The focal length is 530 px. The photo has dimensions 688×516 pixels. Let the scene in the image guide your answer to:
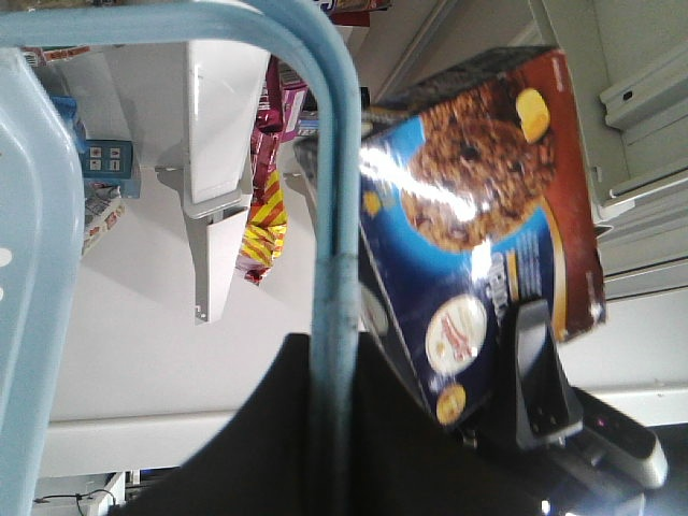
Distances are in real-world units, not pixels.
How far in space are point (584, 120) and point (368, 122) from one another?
0.281 m

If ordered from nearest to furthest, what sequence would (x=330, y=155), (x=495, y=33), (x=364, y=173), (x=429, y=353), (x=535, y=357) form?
(x=330, y=155) → (x=364, y=173) → (x=429, y=353) → (x=535, y=357) → (x=495, y=33)

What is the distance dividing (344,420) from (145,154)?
107.6 cm

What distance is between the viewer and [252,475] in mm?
66

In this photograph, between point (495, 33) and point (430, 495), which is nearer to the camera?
point (430, 495)

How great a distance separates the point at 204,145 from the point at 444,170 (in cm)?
11.5

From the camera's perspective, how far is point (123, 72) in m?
0.798

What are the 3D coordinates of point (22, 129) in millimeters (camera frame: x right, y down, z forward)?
(-124, -42, 212)

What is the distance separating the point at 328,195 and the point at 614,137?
14.88 inches

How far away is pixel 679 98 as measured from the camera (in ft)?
1.183

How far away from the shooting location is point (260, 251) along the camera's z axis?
0.615 m

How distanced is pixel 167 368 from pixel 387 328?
109.6 centimetres

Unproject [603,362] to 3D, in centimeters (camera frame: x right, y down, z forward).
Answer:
(74.5, 35.3, 147.1)

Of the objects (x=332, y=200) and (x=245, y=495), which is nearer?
(x=245, y=495)

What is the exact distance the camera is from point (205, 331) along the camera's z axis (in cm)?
123.6

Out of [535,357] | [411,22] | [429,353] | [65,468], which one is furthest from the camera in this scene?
[65,468]

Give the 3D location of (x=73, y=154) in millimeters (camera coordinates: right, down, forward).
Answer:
(-113, -35, 231)

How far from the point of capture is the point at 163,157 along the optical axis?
1.107m

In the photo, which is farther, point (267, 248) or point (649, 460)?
point (267, 248)

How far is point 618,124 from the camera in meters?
0.405

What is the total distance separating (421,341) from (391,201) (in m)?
0.080

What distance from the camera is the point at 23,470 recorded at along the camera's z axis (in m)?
0.225

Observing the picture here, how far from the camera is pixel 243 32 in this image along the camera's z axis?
10.4 cm
